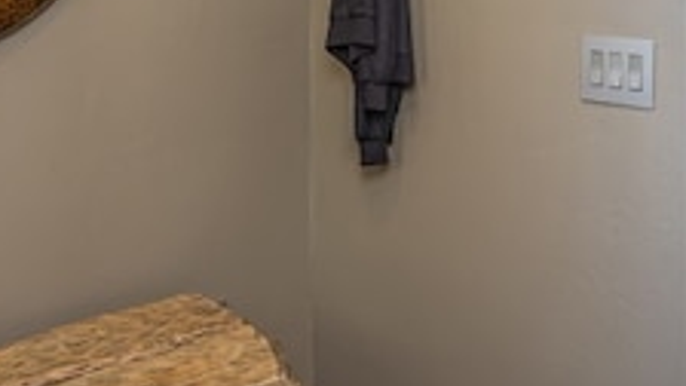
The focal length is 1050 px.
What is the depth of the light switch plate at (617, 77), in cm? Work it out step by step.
Edges: (581, 72), (654, 72)
Actual size ≈ 13.6 cm
Size in pixels = 654 - 581 = 73 px
Depth = focal length * actual size / size in pixels = 1050 * 13.6 / 73 = 195.6 cm
